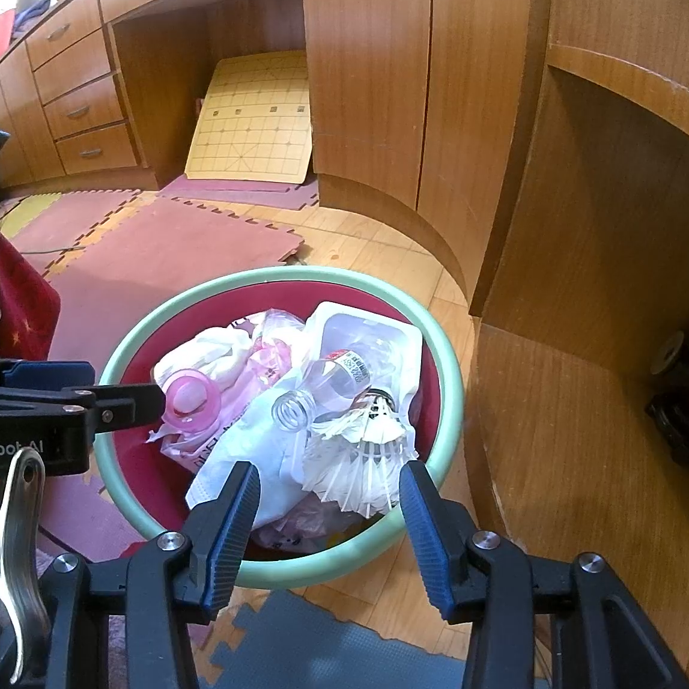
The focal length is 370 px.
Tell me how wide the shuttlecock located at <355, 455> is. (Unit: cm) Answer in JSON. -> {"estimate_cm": 5.9}
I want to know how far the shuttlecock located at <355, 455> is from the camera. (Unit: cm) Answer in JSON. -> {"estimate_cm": 18.3}
